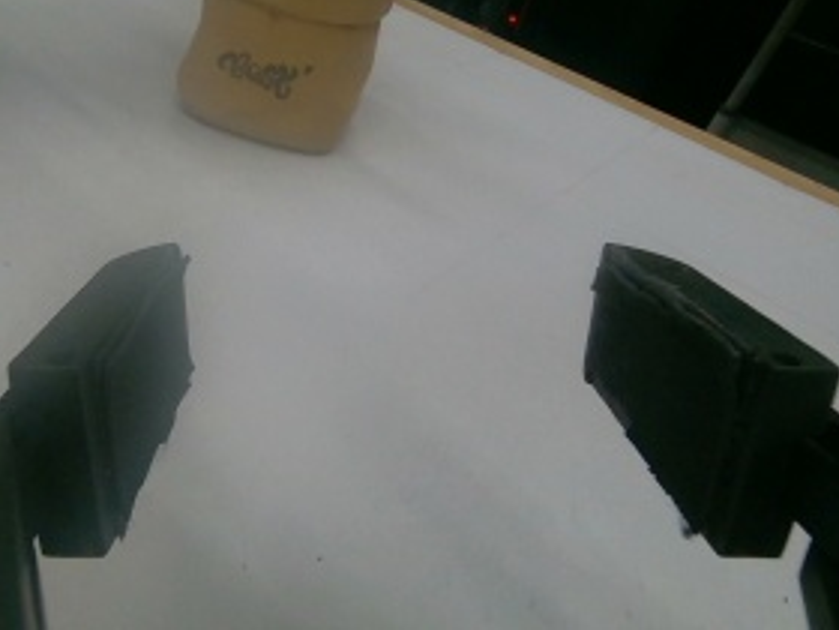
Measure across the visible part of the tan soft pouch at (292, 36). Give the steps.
Actual span ≈ 7.2 cm
Endpoints: (204, 9), (372, 62)
Span in pixels = √((372 − 204)² + (62 − 9)²) = 176 px
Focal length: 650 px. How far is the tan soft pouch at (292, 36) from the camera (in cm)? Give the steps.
Depth = focal length × actual span / span in pixels = 650 × 7.2 / 176 = 26.6 cm
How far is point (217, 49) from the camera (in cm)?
26.5
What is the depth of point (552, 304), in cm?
23.9
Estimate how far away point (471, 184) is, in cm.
30.0
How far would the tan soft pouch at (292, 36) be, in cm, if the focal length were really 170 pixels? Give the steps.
Depth = focal length × actual span / span in pixels = 170 × 7.2 / 176 = 7.0 cm
